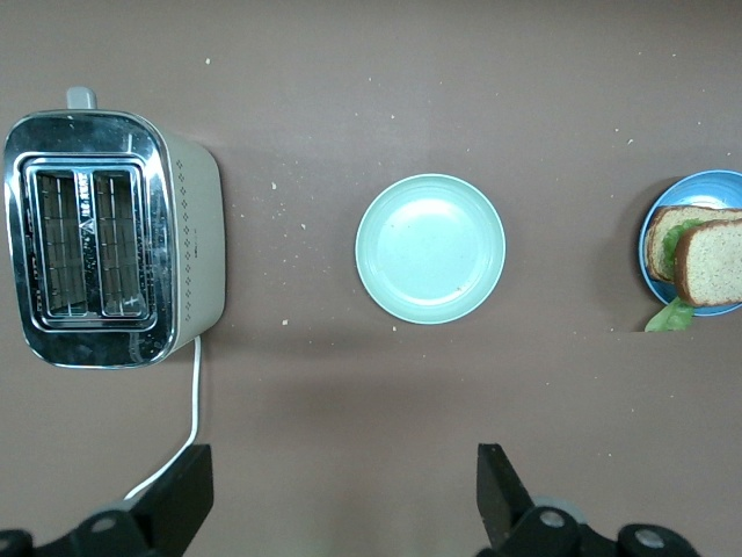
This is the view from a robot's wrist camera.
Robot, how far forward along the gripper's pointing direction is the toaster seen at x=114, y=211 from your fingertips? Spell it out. Twenty-nine centimetres
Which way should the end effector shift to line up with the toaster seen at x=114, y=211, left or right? Left
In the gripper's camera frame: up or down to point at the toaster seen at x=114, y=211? Up
